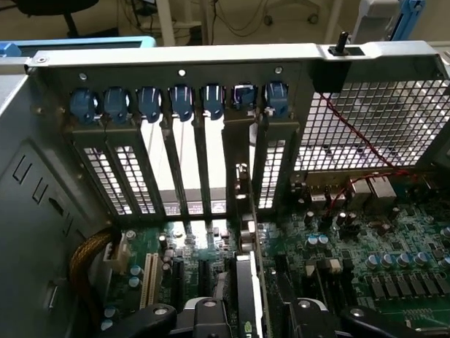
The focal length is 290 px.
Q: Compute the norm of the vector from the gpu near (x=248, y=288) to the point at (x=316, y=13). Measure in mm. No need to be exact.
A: Approx. 3087 millimetres
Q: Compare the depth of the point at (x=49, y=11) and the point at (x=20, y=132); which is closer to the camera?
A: The point at (x=20, y=132)
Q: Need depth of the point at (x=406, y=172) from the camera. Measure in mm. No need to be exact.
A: Approx. 261 millimetres
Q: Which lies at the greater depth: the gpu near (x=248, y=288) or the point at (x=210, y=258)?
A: The point at (x=210, y=258)
